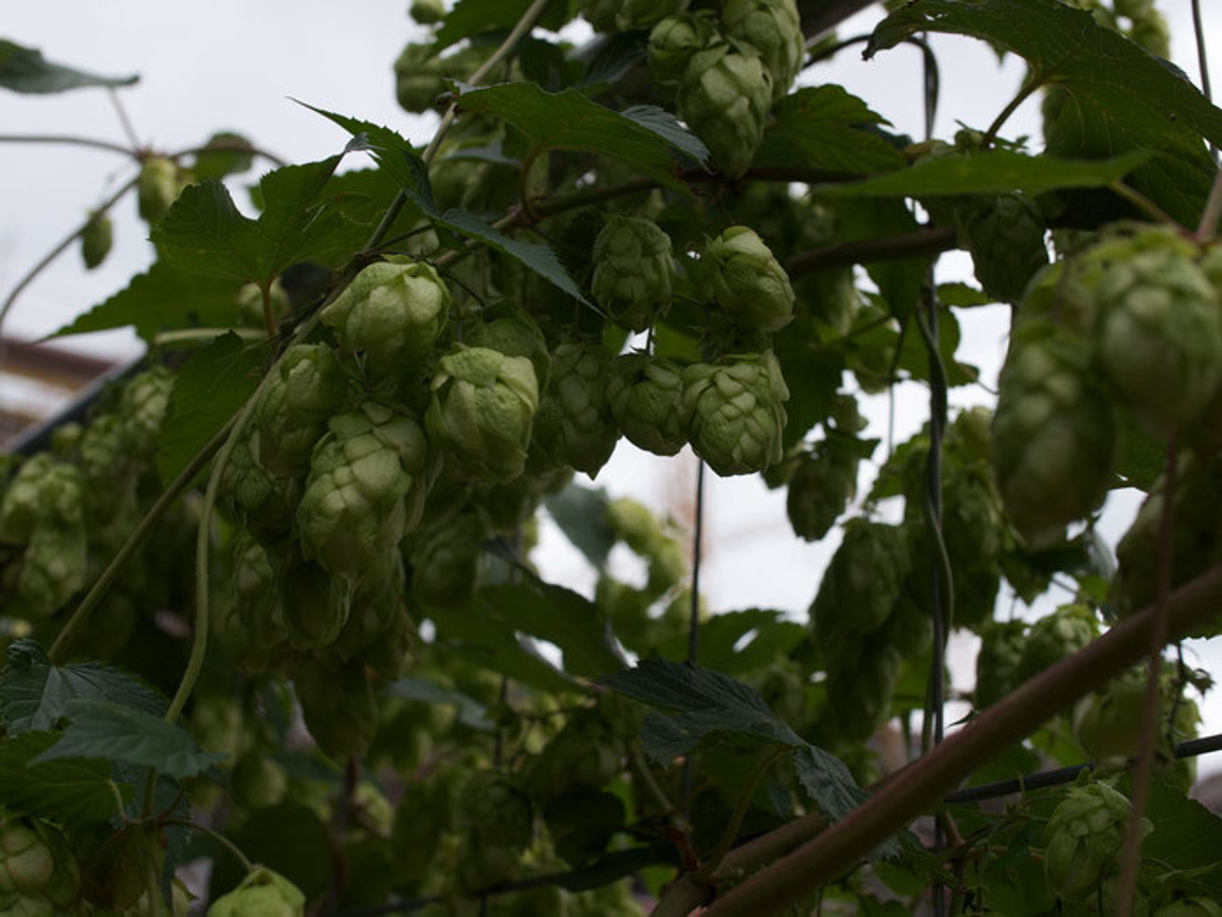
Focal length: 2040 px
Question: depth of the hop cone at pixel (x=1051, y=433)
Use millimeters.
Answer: 380 millimeters.

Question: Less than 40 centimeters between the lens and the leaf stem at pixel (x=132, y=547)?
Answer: No.

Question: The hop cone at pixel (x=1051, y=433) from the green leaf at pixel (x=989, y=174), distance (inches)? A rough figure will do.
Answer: 3 inches.

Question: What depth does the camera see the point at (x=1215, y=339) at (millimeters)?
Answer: 368 millimeters.

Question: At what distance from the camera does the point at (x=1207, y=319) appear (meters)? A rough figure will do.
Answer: 0.37 meters.

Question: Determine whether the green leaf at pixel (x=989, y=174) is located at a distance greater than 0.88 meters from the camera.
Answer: No.

